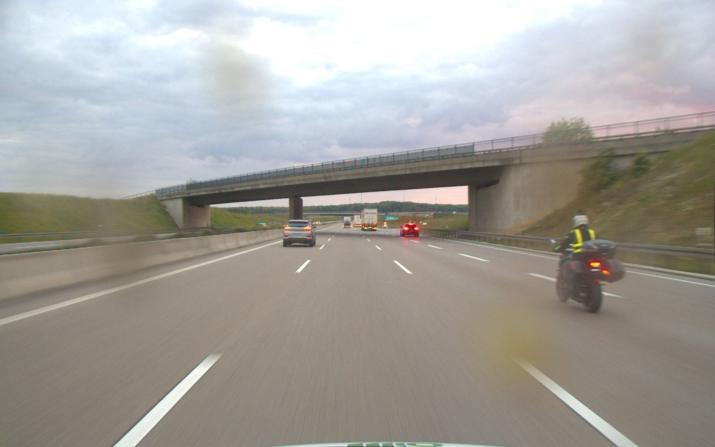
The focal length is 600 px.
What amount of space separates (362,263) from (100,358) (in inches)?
613

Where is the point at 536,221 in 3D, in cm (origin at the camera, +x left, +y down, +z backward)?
(-1363, 11, -4727)

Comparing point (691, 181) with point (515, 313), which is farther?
point (691, 181)

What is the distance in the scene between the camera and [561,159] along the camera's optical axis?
48542 millimetres

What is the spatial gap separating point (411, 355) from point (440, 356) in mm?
341

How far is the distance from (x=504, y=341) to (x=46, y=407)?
5.21 meters

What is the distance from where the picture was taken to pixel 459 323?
902cm

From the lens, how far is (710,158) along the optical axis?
107 feet

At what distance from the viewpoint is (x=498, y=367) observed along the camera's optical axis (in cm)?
630

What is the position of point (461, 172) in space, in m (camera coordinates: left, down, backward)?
(-9.90, -4.54, -60.49)

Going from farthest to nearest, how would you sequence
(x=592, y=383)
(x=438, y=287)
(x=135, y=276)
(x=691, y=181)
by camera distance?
1. (x=691, y=181)
2. (x=135, y=276)
3. (x=438, y=287)
4. (x=592, y=383)

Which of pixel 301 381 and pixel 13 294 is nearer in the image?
pixel 301 381

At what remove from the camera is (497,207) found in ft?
189

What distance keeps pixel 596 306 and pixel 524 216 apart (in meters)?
41.5

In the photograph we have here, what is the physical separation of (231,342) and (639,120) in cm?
4288

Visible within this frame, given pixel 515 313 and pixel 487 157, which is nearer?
pixel 515 313

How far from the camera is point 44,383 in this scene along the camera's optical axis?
559 cm

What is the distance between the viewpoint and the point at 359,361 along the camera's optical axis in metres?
6.44

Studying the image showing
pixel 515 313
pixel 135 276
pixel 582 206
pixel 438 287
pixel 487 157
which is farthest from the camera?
pixel 487 157

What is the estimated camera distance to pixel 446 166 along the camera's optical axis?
57.4m

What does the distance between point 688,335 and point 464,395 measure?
461 centimetres

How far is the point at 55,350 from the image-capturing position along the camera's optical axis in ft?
22.5

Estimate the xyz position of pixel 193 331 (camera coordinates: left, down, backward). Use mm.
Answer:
(2328, 1456, -8227)
